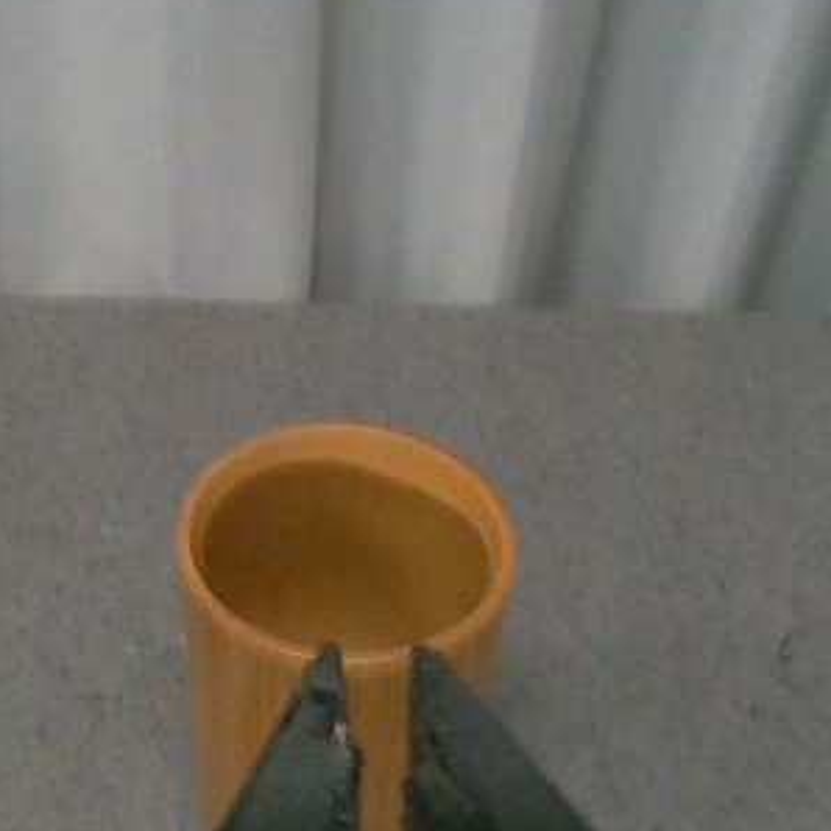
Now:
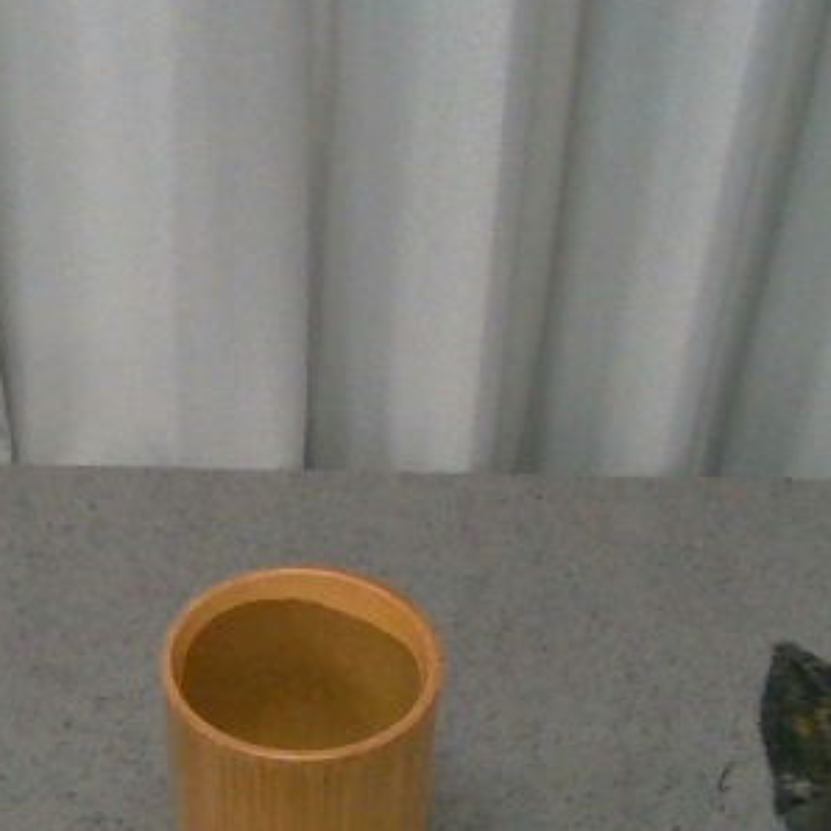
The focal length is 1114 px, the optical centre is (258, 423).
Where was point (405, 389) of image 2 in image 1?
[425, 212]
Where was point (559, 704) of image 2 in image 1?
[602, 565]
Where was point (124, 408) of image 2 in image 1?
[109, 232]
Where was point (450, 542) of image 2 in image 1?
[475, 384]
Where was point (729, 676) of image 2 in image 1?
[785, 533]
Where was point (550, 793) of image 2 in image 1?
[597, 664]
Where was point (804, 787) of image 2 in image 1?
on the gripper
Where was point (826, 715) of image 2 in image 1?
on the gripper
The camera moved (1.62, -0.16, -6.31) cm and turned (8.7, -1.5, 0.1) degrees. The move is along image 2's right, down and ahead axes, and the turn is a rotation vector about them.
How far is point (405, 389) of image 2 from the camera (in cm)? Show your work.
Match in image 1: (425, 212)
Lens distortion: small
Corrected for the turn = (425, 212) rotated by (-8.7, 1.5, -0.1) degrees = (452, 383)
Shift in x = 452 − 405 = 47 px
Pixels from centre = 452 − 258 = 194 px
Depth = (focal length × move right − pixels from centre × move ahead) / shift = (1114 × 1.62 − 194 × (-6.31)) / 47 = (1804.68 − (-1224.14)) / 47 = 3028.82 / 47 = 64.4 cm
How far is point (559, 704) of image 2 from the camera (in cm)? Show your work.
Match in image 1: (602, 565)
Lens distortion: small
Corrected for the turn = (602, 565) rotated by (-8.7, 1.5, -0.1) degrees = (646, 743)
Shift in x = 646 − 559 = 87 px
Pixels from centre = 646 − 258 = 388 px
Depth = (focal length × move right − pixels from centre × move ahead) / shift = (1114 × 1.62 − 388 × (-6.31)) / 87 = (1804.68 − (-2448.28)) / 87 = 4252.96 / 87 = 48.9 cm
